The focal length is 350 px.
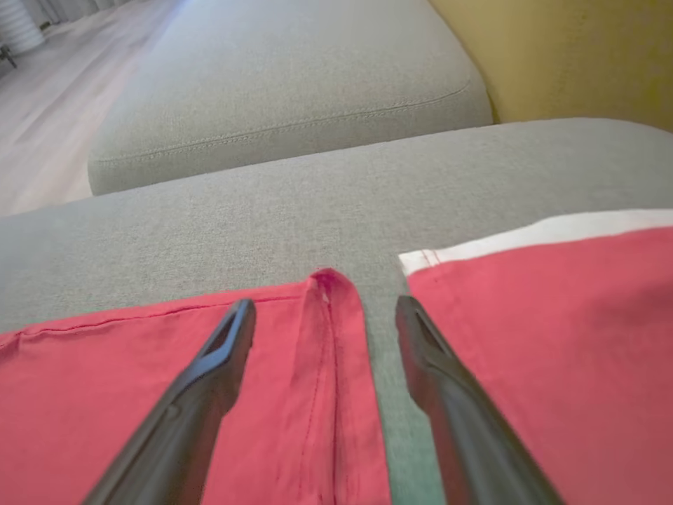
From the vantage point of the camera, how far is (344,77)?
434 mm

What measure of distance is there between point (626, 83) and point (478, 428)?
0.442 m

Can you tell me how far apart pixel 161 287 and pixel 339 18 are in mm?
512

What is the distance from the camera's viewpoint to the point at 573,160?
25.9cm

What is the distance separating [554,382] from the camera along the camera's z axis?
0.118 m

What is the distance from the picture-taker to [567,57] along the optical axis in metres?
0.368

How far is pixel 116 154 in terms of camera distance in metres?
0.443

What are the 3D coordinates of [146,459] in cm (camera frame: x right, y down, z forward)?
(-3.4, 3.7, 5.6)

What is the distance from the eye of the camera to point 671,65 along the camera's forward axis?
0.342 metres

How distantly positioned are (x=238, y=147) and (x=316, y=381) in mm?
352

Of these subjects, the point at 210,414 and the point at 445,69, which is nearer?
the point at 210,414

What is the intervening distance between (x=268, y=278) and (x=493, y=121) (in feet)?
1.366

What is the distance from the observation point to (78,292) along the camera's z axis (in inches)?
8.57

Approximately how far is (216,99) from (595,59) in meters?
0.417

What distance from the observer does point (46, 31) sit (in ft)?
8.905

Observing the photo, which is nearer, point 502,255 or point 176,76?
point 502,255

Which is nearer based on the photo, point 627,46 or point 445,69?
point 627,46

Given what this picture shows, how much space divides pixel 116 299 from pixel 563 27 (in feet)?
1.525

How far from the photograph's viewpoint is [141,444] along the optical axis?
0.059 m

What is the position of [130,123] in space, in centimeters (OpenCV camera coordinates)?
(-27.6, -17.2, 45.8)

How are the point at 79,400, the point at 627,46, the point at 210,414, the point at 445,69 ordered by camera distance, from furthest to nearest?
the point at 445,69
the point at 627,46
the point at 79,400
the point at 210,414

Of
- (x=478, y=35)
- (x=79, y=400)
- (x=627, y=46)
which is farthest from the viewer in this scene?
(x=478, y=35)

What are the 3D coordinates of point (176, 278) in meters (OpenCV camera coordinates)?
(-0.102, 0.016, 0.215)
